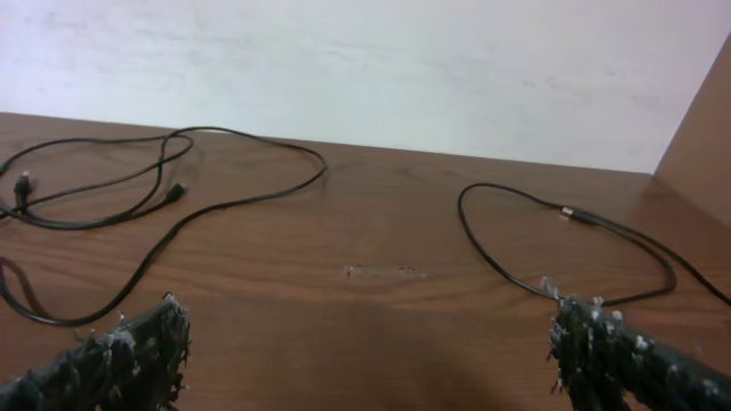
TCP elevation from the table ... 17 cm
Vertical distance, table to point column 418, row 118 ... 6 cm
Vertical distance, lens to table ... 25 cm
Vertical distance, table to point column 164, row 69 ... 9 cm
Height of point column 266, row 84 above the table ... 9 cm
